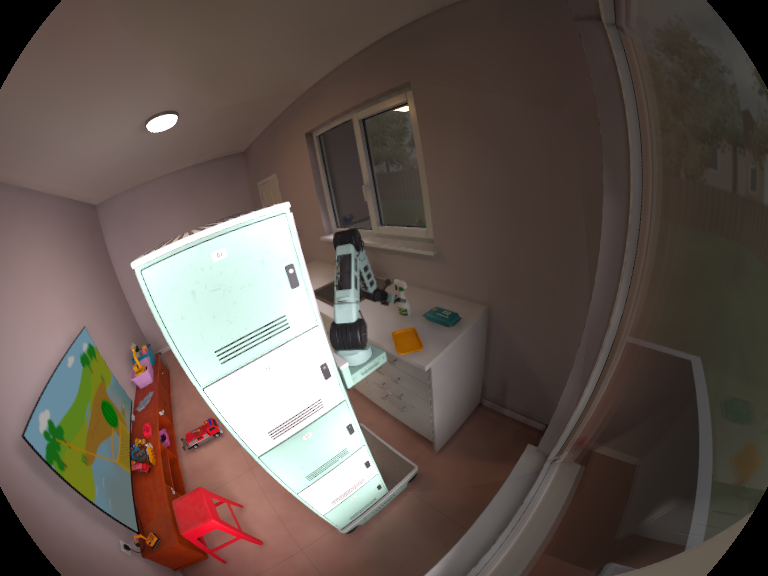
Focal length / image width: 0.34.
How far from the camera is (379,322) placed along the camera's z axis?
60.90 inches

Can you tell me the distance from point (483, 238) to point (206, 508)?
7.201 ft

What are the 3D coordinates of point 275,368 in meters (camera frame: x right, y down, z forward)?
(-0.275, 0.204, 0.601)

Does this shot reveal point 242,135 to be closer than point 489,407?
No

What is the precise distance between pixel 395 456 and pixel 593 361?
4.230 feet

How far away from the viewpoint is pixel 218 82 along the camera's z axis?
1.123 meters

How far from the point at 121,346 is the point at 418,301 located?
3.467 m

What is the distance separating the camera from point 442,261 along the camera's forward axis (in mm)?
1625

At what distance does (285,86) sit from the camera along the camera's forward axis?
63.40 inches

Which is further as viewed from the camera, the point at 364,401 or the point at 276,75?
the point at 364,401

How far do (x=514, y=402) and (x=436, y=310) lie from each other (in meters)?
0.964

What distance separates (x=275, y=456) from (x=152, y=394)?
2.446 metres

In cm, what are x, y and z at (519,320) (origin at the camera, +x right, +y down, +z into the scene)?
(78.3, 18.8, 136.0)

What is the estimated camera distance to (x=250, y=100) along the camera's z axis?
1.655 meters

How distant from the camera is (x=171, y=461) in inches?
54.29

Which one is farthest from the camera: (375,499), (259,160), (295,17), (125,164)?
(259,160)

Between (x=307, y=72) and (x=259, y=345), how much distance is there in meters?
2.024

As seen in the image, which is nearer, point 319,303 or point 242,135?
point 319,303

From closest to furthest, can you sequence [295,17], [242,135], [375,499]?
1. [295,17]
2. [375,499]
3. [242,135]

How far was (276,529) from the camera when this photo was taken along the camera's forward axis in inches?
42.02

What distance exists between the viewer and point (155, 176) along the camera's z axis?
2577 mm

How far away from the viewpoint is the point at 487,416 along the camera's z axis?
1.731m

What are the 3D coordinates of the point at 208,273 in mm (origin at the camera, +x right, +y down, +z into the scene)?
(-360, -30, 450)
